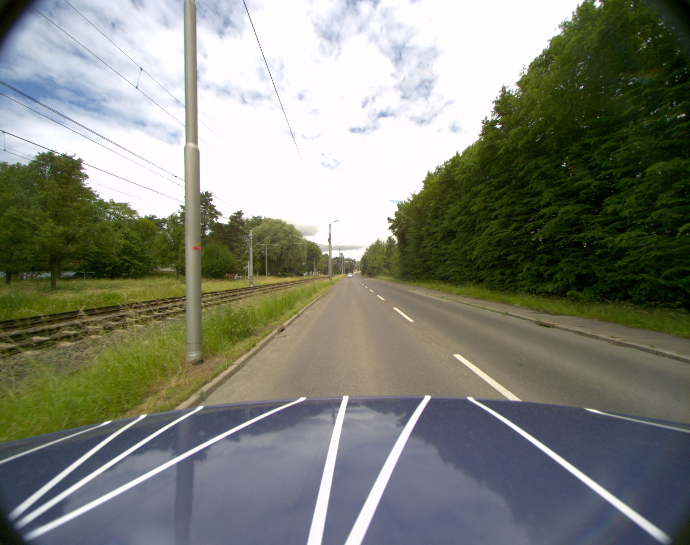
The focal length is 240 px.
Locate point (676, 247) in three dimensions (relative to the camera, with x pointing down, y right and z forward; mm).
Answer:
(-756, 9068, 6667)

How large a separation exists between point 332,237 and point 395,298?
20.7 m

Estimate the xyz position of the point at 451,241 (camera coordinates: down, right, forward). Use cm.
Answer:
(-310, 968, 2229)

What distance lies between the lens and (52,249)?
51.9 feet

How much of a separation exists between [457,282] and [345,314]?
15.5 metres

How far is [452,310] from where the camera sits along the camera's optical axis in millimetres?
10639

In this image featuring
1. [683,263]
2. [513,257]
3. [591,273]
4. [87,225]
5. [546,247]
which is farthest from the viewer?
[87,225]

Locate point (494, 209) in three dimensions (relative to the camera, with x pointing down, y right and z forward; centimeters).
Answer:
(-390, 883, 1446)

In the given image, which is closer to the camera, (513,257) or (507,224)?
(507,224)

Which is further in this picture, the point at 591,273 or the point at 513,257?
the point at 513,257

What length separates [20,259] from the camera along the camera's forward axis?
56.1 ft

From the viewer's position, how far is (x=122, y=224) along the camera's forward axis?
36.6m

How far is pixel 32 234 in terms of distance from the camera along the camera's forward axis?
18.7 meters

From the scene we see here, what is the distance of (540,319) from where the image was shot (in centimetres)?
859

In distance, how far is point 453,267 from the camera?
22.1m

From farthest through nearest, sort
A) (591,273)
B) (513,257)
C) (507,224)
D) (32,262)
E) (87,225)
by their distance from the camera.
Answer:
(87,225) → (32,262) → (513,257) → (507,224) → (591,273)

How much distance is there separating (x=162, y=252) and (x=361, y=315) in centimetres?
3100

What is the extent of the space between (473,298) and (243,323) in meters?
13.2

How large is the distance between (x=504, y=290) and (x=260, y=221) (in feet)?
240

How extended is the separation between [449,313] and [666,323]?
5901mm

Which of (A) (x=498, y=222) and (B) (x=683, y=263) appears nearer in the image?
(B) (x=683, y=263)

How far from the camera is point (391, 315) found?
9.31m

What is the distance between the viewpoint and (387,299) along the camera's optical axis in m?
14.6
